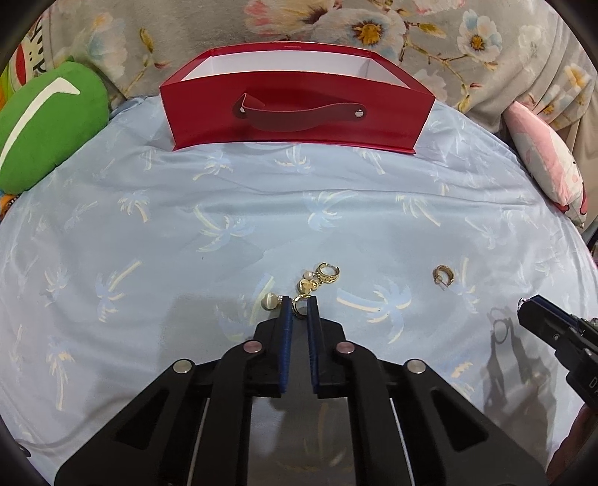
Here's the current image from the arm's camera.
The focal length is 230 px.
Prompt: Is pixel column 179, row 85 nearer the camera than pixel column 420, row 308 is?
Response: no

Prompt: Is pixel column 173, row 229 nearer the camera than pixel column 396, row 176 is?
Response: yes

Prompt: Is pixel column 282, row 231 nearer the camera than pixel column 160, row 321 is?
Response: no

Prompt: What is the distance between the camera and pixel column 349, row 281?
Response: 5.7 in

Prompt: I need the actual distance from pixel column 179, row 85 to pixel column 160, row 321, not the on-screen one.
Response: 8.9 in

